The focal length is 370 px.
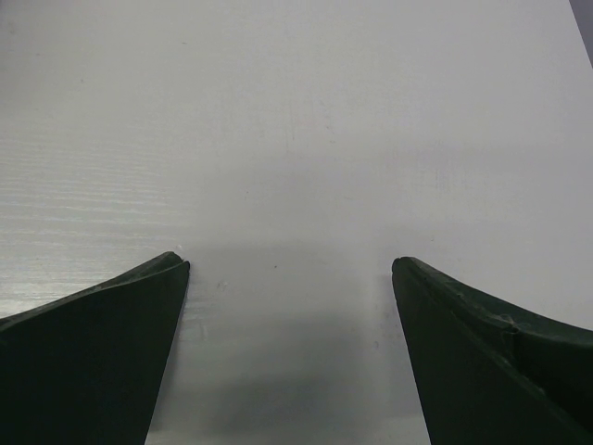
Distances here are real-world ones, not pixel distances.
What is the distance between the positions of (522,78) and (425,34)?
0.072 meters

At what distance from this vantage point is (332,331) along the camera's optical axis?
0.519 ft

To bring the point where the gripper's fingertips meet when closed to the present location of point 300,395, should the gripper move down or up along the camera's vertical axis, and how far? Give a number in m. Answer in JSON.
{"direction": "down", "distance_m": 0.053}

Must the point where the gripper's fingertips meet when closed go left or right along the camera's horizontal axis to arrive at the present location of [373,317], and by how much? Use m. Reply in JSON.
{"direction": "right", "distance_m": 0.039}

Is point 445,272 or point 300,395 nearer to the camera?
point 300,395

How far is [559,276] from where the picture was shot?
0.196 meters

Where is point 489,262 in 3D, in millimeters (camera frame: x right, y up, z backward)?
(102, -22, -188)

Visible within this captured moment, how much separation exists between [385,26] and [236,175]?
0.142 meters

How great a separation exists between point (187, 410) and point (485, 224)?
0.170 m

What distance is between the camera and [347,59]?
209 mm

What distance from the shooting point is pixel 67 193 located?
0.493ft

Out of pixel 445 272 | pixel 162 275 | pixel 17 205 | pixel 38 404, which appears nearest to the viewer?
pixel 38 404

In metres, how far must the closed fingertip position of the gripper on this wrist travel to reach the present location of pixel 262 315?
0.025

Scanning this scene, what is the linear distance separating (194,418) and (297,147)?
127mm

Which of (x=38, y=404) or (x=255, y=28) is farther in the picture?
(x=255, y=28)

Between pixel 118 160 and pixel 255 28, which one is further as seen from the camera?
pixel 255 28

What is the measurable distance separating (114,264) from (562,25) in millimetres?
343

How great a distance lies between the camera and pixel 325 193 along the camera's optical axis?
17.8 cm

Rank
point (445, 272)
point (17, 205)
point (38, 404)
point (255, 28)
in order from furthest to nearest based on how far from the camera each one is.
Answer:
point (255, 28), point (445, 272), point (17, 205), point (38, 404)

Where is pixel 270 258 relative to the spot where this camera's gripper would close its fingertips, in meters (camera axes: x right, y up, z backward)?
(-0.008, 0.002, -0.013)

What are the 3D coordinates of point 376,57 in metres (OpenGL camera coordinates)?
(0.049, 0.097, -0.215)

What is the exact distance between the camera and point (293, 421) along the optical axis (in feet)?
0.470

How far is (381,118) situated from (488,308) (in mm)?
137

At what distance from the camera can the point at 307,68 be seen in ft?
0.658

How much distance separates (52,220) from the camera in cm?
14.6

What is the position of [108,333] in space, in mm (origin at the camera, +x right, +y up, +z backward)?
(-46, -28, -89)

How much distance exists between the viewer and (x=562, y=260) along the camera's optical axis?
20.0 cm
